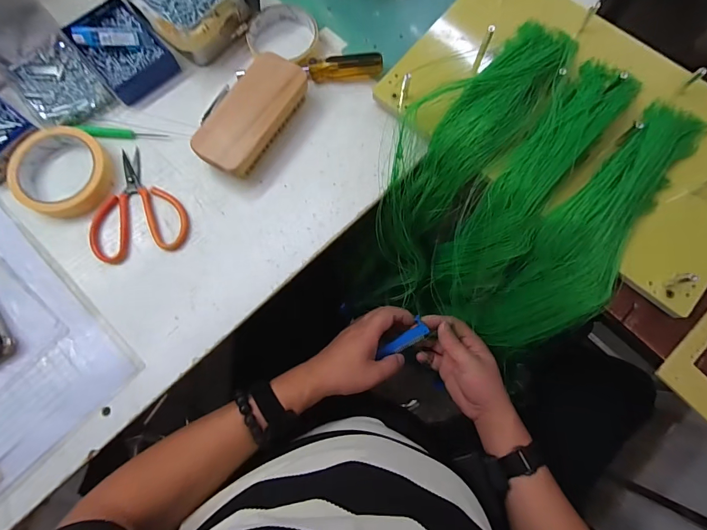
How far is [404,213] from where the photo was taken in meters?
0.434

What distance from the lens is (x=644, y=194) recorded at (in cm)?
36.1

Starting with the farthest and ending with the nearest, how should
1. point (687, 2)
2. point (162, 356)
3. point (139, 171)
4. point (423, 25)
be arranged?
point (687, 2), point (423, 25), point (139, 171), point (162, 356)

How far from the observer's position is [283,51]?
0.456 metres

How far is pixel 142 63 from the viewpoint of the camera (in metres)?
0.438

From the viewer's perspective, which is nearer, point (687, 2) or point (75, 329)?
point (75, 329)

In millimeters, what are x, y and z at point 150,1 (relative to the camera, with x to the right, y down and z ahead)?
(-241, -313, 437)

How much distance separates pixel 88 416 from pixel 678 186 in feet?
2.105

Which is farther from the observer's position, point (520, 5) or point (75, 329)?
point (520, 5)

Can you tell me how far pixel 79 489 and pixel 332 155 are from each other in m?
0.416

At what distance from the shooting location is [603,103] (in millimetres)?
370

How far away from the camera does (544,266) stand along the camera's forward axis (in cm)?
39.1

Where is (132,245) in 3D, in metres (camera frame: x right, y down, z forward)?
(-0.236, -0.021, 0.393)

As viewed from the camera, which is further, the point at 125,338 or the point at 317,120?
the point at 317,120

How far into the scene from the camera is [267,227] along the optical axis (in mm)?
398

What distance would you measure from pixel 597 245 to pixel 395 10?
0.367 meters

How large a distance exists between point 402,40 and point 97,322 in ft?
1.545

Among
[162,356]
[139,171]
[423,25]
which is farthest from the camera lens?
[423,25]

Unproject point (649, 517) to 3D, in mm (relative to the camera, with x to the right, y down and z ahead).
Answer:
(613, 521, 760)

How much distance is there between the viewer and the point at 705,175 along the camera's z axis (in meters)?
0.379

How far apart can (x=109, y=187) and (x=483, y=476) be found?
1.685 feet

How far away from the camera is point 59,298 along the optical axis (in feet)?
1.250

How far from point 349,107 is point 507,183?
0.197 meters
